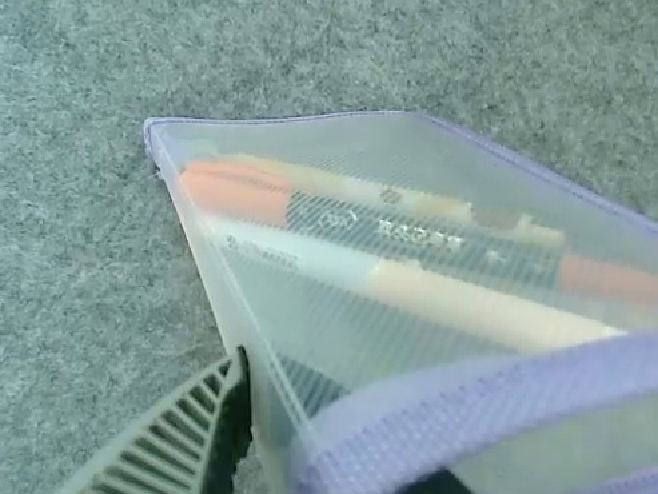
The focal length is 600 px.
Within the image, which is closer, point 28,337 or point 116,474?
point 116,474

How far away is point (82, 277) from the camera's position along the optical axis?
0.247m

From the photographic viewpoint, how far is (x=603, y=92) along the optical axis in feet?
1.064

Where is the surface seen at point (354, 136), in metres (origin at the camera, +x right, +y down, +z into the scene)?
(0.011, -0.046, 0.255)

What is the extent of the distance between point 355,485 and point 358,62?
9.14 inches

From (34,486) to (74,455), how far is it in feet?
0.062

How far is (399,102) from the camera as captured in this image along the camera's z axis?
29.1 cm

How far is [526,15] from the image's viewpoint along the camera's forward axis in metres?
0.312

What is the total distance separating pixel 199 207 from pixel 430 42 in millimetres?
165

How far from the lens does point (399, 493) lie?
0.088 metres

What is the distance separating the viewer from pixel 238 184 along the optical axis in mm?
204

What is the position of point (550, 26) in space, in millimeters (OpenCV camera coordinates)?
(112, -111, 316)

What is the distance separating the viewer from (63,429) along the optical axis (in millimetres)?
242

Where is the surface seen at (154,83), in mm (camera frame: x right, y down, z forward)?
(-75, -70, 258)

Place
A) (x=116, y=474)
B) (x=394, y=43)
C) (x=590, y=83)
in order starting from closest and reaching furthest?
(x=116, y=474) → (x=394, y=43) → (x=590, y=83)

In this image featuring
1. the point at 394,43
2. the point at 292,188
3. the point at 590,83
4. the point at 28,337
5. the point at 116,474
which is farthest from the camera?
the point at 590,83

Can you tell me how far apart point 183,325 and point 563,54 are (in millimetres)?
233

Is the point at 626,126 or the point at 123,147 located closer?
the point at 123,147

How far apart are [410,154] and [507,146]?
7.8 cm

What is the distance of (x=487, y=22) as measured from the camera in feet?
1.003

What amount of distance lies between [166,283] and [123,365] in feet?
0.127

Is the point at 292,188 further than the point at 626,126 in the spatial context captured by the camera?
No

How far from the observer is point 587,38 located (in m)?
0.322
